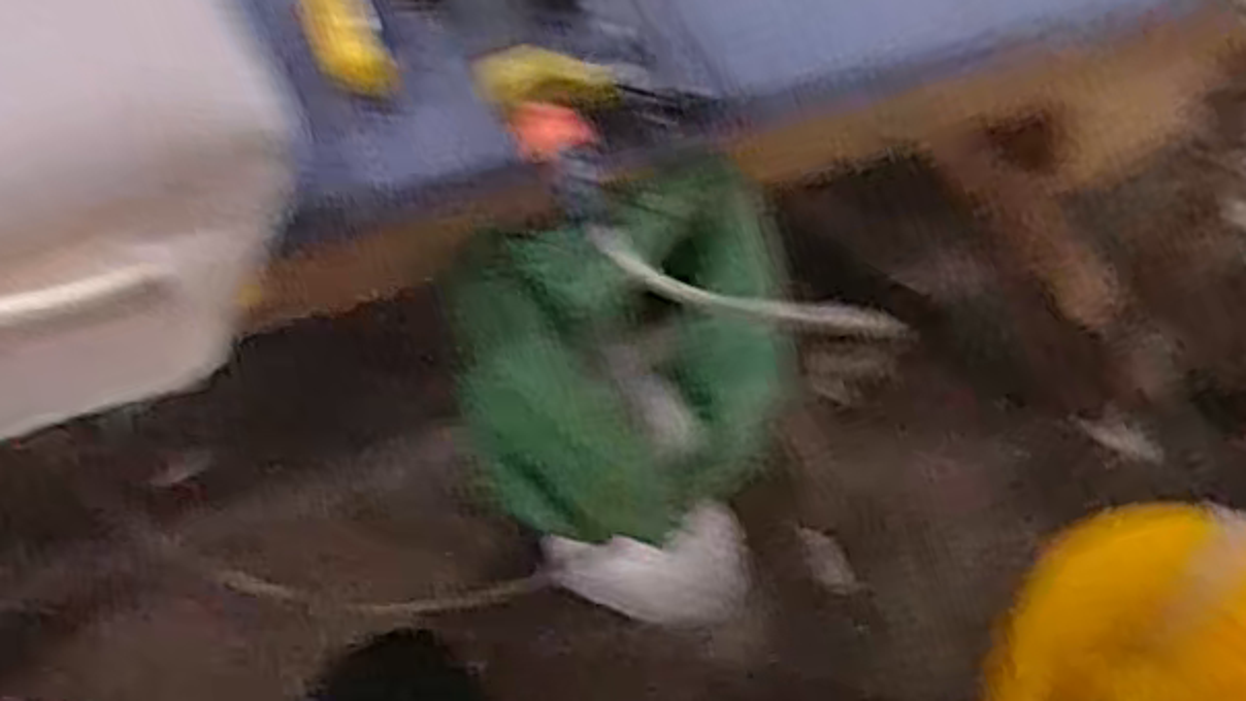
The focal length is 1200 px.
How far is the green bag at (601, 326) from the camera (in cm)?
82.1
